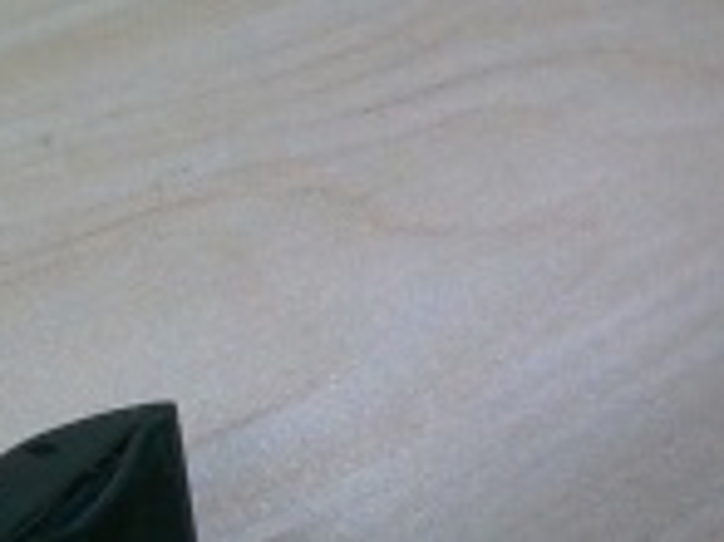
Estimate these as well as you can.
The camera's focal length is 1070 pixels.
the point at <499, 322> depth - 11.5 centimetres
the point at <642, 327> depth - 11.0 centimetres
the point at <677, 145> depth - 12.2 centimetres
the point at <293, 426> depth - 11.3 centimetres
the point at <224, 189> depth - 13.1 centimetres
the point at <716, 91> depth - 12.5 centimetres
